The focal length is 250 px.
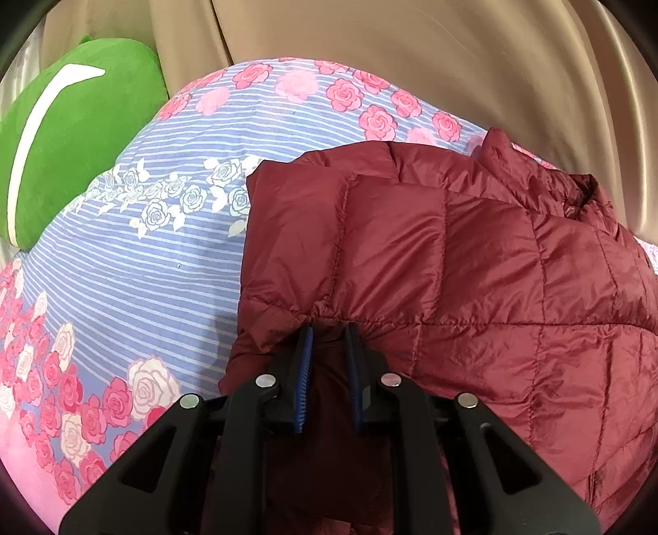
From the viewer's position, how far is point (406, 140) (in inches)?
7.90

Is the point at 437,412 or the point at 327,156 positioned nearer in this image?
the point at 437,412

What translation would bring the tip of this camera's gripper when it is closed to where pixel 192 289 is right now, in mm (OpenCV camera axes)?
(-80, -23, 2)

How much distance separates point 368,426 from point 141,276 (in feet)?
0.522

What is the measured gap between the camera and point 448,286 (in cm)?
11.6

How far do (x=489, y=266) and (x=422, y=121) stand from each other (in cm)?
16.7

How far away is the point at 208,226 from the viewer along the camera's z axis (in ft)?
0.500

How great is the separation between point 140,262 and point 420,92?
0.291m

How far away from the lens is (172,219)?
150mm

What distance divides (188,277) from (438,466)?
153 mm

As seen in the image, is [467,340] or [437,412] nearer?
[437,412]

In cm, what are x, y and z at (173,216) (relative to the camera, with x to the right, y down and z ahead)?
(-11.0, -3.7, 15.1)

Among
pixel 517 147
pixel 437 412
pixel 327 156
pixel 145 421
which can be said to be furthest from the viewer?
pixel 517 147

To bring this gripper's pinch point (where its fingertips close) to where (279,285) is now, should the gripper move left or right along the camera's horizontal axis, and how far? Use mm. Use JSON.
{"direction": "left", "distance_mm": 22}

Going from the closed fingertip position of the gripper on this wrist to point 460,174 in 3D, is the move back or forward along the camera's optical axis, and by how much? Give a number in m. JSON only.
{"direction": "forward", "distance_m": 0.027}

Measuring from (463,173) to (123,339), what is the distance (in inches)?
9.98

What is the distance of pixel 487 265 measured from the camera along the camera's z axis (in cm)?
11.8

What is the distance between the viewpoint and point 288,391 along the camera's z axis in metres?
0.071

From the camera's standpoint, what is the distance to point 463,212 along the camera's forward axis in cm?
13.7

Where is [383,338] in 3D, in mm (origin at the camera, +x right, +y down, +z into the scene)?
(24, 30, 107)

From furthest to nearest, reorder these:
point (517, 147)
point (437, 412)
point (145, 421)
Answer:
point (517, 147) → point (145, 421) → point (437, 412)

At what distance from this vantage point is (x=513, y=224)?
0.128 m

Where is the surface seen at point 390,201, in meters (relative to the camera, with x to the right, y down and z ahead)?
(0.034, -0.039, 0.137)

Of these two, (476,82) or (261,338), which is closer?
(261,338)

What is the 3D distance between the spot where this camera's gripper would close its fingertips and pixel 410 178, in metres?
0.111

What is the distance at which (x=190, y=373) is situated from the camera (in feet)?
0.348

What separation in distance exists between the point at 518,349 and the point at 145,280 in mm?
222
